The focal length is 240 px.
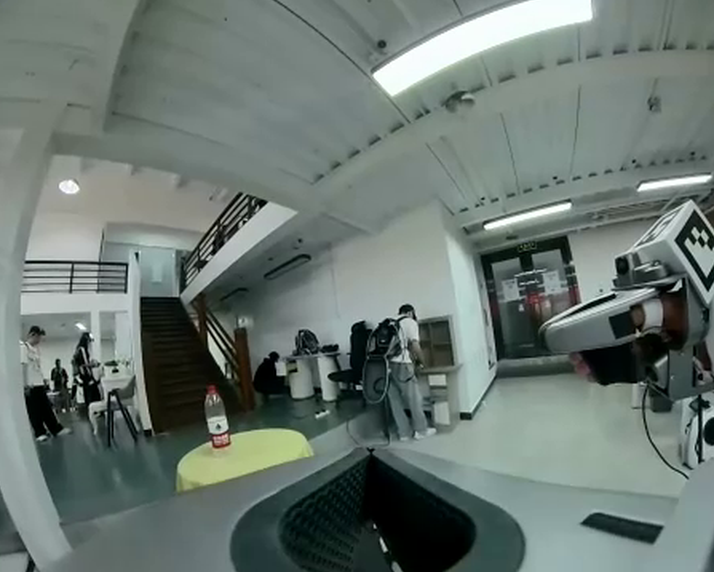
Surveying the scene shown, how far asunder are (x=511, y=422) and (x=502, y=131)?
3080 millimetres

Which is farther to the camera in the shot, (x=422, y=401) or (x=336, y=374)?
(x=336, y=374)

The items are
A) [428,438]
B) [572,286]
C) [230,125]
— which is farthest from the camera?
[572,286]

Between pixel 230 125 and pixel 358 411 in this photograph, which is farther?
pixel 358 411

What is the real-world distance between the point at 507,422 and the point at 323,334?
9.873 feet

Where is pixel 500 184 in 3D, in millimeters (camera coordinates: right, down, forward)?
(1834, -1394, 2813)

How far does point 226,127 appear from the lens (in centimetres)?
167.2

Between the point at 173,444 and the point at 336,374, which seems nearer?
the point at 173,444

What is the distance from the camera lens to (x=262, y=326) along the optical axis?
5128mm

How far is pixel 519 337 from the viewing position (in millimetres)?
4295

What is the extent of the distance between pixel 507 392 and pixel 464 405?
1.242 m

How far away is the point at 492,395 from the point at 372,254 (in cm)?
287.1

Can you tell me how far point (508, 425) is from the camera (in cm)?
207.2

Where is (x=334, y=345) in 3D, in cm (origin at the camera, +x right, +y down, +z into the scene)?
(-35.0, 90.9, 359.2)

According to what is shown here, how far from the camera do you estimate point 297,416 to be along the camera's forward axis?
2.794m

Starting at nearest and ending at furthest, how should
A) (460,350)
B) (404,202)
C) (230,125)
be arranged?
(230,125), (460,350), (404,202)

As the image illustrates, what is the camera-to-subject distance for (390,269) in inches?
133.14

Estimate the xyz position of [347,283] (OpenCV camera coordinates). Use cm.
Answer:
(-15.2, -4.1, 380.5)

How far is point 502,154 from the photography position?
7.382 ft

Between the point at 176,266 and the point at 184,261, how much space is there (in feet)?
0.877

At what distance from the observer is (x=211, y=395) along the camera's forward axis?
0.913 m

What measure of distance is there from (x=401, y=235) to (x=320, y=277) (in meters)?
1.610

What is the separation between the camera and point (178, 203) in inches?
238.08
